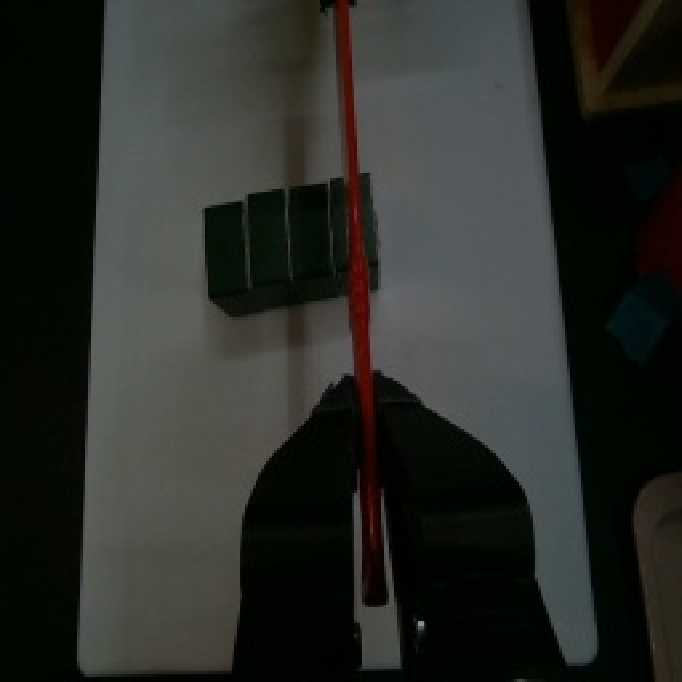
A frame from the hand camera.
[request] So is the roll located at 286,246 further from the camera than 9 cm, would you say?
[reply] Yes
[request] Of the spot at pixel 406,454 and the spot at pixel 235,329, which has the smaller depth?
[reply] spot at pixel 406,454
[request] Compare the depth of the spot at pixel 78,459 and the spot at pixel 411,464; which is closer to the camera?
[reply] spot at pixel 411,464
